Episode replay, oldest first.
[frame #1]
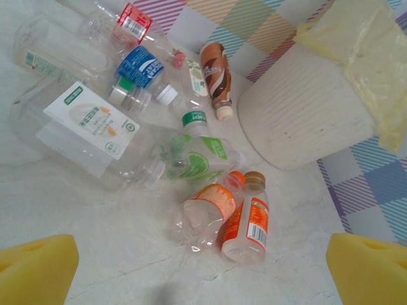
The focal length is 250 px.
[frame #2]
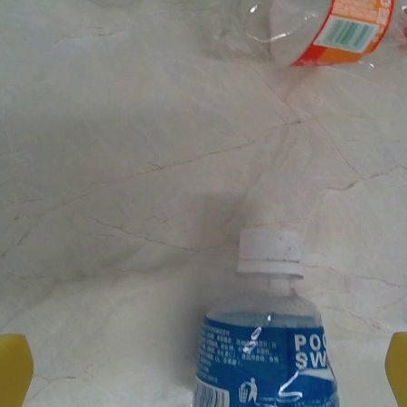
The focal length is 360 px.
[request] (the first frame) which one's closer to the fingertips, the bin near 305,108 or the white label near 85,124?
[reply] The white label
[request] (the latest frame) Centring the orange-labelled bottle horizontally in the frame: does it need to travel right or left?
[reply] Left
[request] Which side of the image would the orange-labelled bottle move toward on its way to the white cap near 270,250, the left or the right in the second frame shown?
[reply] Left
